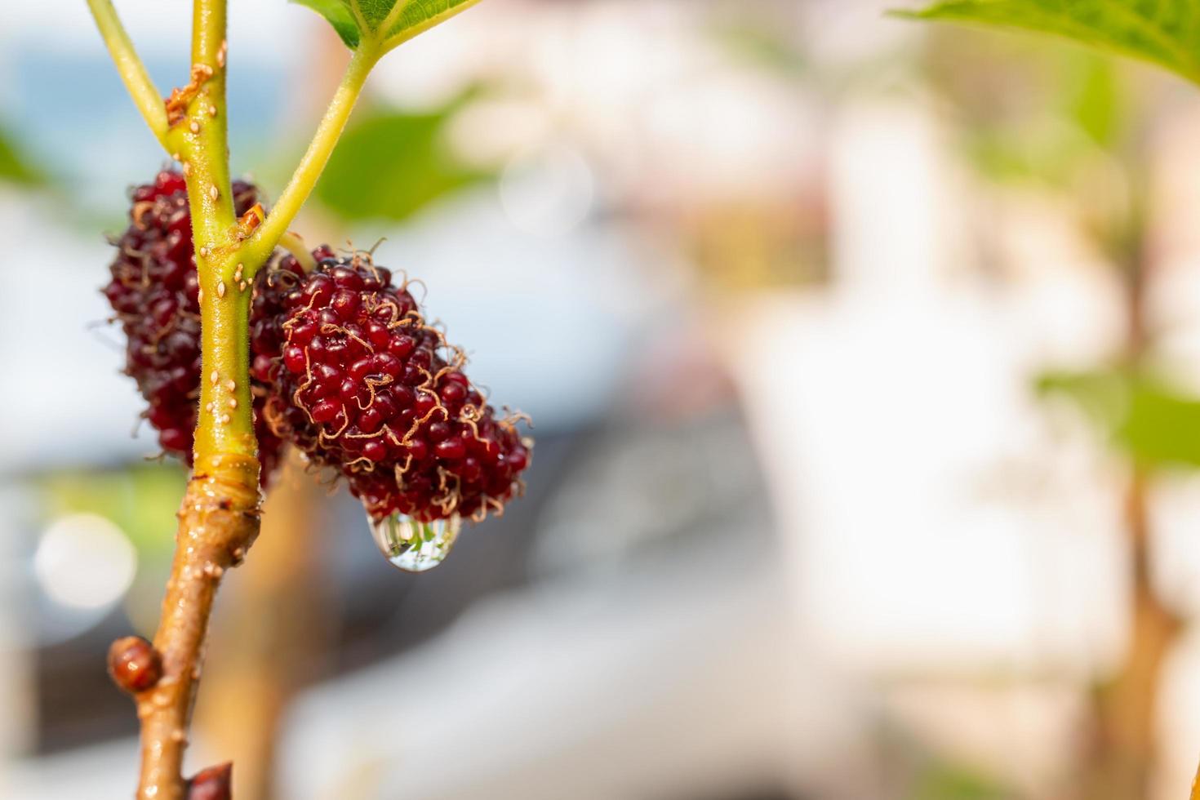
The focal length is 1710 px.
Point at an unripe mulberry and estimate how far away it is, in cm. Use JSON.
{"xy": [171, 312], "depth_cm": 13.2}
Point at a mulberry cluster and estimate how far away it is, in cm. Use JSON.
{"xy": [317, 368], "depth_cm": 12.2}
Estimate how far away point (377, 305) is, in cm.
12.7
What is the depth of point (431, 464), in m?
0.130
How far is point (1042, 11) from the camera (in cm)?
13.3
